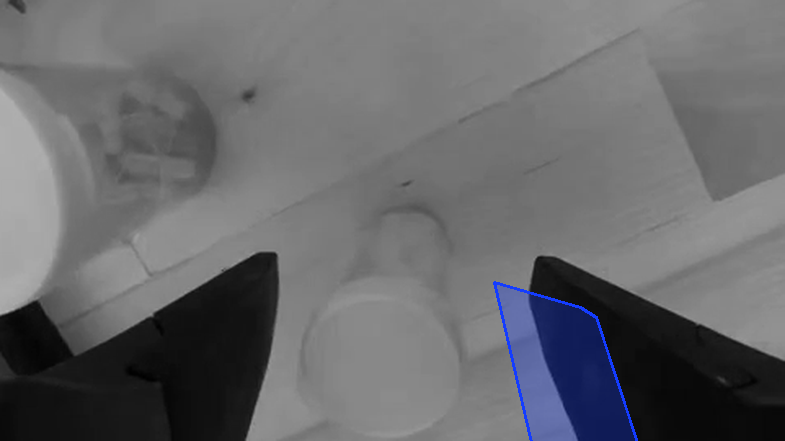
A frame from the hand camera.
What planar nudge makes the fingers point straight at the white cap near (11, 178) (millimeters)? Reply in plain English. 65 mm to the left and 29 mm up in the gripper frame.
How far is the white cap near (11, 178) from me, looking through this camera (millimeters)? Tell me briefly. Estimated at 83 mm.
